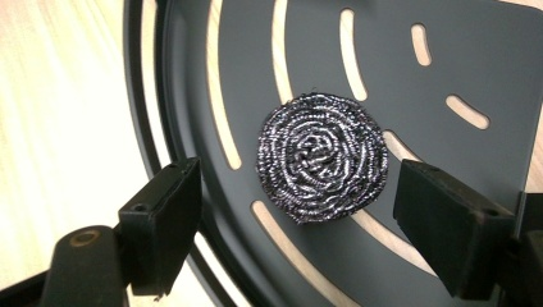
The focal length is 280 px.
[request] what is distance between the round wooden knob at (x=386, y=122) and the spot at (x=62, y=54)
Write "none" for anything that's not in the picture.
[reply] none
[request] Locate the scourer with one point. Write "none" for anything that's not in the picture.
[reply] (x=322, y=157)
[request] Find the tray. Give the pixel, then the depth in cm. Write "none" for anything that's not in the picture.
[reply] (x=487, y=58), 15.5cm
